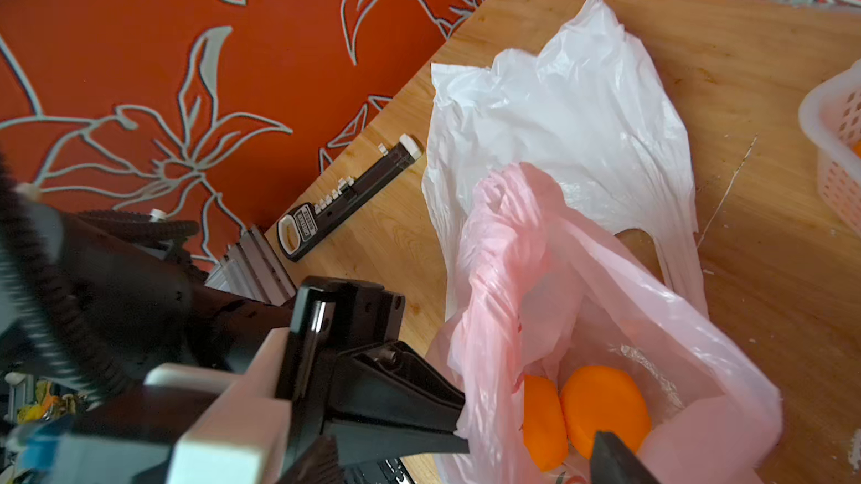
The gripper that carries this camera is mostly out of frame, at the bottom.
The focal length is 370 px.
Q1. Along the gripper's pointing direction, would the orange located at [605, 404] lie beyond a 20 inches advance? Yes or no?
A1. no

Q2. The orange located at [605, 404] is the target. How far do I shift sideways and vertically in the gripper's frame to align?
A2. 4.6 inches right; 6.6 inches down

